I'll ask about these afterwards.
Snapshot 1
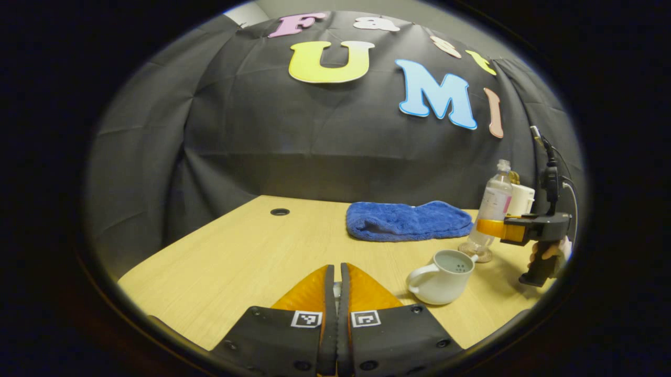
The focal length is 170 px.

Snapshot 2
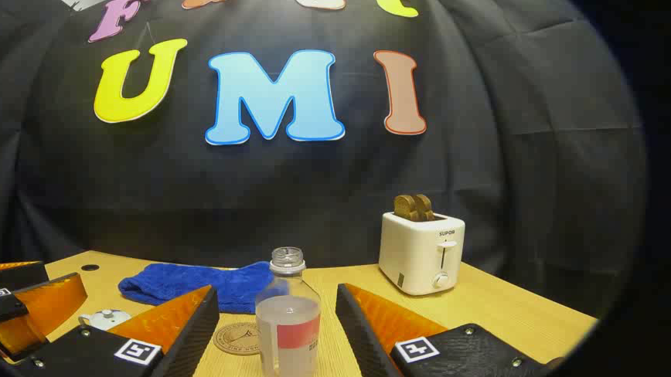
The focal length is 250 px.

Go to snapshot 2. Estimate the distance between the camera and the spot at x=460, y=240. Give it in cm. About 39.5 centimeters
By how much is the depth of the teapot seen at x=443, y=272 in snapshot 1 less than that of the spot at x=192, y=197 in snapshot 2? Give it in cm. 39.6 centimeters
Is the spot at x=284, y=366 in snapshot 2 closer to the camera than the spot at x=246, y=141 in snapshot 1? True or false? True
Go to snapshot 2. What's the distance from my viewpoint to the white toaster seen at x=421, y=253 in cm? About 39.4 centimeters
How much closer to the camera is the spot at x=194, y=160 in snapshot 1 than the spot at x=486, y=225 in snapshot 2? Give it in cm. 18.1 centimeters
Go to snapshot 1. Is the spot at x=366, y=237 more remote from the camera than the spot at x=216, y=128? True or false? False
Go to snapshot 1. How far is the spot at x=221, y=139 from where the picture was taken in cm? About 51.9 centimeters
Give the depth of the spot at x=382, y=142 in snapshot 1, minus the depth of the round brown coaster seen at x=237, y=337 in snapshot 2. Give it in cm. 27.2 centimeters
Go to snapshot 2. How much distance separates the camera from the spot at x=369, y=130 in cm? About 62.3 centimeters
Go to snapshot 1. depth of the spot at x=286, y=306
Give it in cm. About 7.0 centimeters
